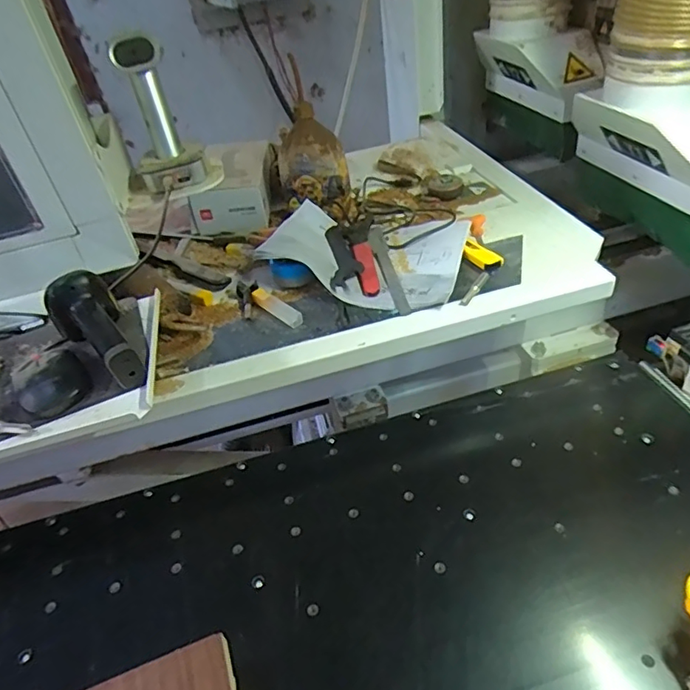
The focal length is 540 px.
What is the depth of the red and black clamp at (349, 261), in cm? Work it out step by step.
Edges: (362, 219), (370, 297)
Real size ≈ 12.0 cm
Apparent size = sqrt((370 - 362)^2 + (297 - 219)^2) = 78 px
Depth = focal length * real size / apparent size = 540 * 12.0 / 78 = 83.1 cm
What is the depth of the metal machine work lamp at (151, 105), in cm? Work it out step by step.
Edges: (125, 36), (181, 153)
Real size ≈ 15.2 cm
Apparent size = sqrt((181 - 125)^2 + (153 - 36)^2) = 130 px
Depth = focal length * real size / apparent size = 540 * 15.2 / 130 = 63.1 cm
